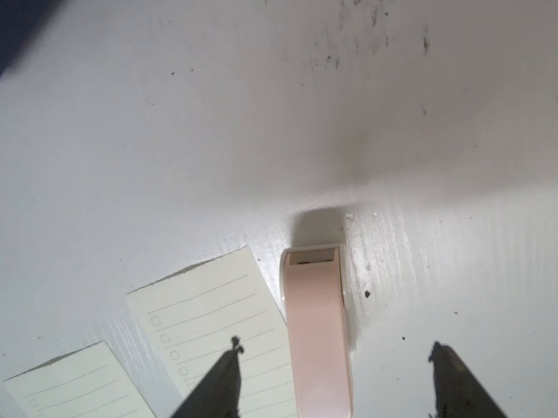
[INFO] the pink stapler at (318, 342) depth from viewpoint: 12.9 cm.
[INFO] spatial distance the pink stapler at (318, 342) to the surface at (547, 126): 12.7 cm.
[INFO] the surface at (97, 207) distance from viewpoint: 16.7 cm.
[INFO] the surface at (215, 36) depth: 13.4 cm.
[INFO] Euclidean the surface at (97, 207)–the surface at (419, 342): 16.9 cm.
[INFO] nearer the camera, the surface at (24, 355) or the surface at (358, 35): The surface at (358, 35).
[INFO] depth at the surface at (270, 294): 16.6 cm.
